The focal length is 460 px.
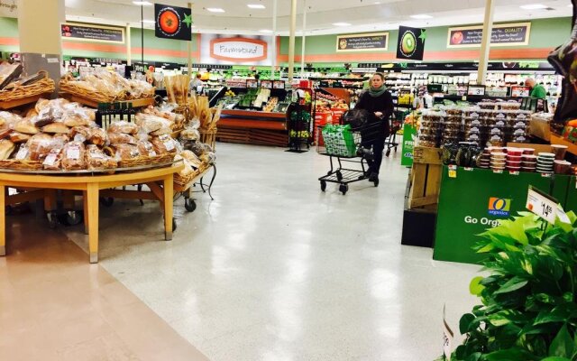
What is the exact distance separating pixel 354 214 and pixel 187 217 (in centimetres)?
183

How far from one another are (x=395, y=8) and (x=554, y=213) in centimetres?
1566

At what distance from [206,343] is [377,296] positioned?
1.21 metres

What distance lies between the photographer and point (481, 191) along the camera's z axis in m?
3.62

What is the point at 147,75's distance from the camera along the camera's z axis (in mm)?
6906

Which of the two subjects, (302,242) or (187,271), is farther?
(302,242)

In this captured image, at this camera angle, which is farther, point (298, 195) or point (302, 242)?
point (298, 195)

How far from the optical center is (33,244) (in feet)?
12.5

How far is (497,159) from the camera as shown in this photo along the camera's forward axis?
11.6ft

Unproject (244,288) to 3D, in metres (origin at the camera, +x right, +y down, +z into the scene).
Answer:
(-0.30, 0.73, 3.14)

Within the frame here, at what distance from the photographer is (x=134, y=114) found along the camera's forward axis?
4.32 meters

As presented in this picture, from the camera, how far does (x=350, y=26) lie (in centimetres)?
2009

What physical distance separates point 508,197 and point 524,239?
8.38 feet

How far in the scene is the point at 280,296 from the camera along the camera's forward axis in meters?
3.03

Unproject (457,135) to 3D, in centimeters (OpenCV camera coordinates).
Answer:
(155, -41, 427)

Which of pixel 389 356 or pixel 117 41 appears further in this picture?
pixel 117 41

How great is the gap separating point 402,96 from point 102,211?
10123 mm

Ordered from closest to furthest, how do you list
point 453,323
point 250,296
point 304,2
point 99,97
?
point 453,323
point 250,296
point 99,97
point 304,2

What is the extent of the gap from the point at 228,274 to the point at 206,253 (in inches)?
19.8

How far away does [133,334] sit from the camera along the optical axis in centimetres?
251

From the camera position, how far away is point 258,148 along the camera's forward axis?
10.7m

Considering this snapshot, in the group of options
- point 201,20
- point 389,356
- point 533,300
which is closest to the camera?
point 533,300

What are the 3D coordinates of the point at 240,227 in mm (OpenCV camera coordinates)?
(-470, 461, 4523)
